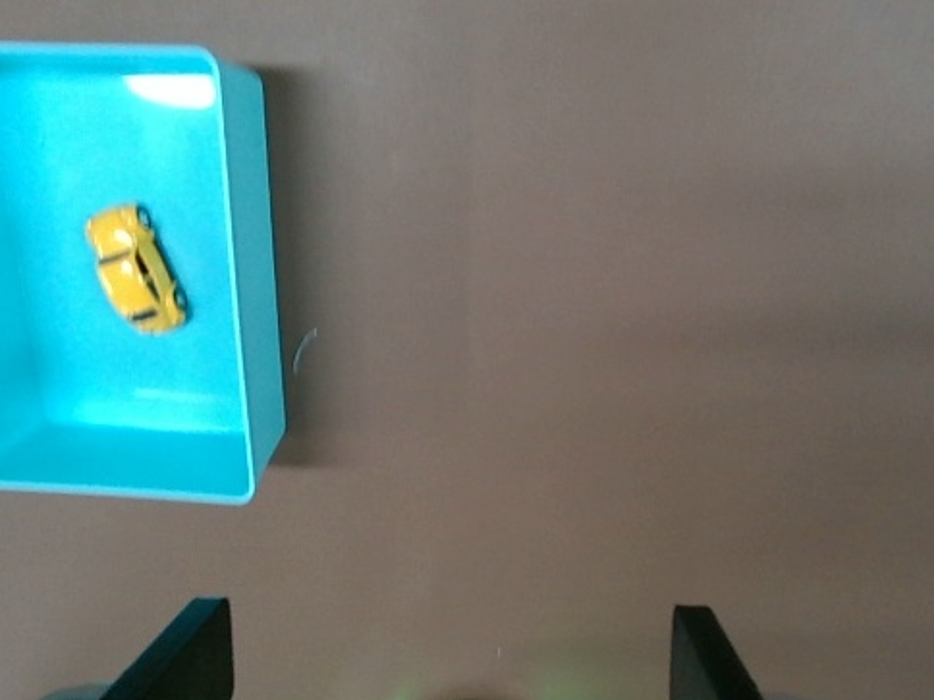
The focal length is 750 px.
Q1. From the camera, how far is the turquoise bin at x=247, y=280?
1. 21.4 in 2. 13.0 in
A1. 1

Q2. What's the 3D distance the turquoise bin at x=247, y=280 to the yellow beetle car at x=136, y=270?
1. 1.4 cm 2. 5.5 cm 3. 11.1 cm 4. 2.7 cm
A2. 3

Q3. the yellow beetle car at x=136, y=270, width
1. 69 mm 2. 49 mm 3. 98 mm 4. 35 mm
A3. 2

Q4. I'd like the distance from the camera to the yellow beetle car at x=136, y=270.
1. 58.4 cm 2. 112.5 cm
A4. 1

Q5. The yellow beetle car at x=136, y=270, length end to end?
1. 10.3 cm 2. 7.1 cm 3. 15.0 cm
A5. 1

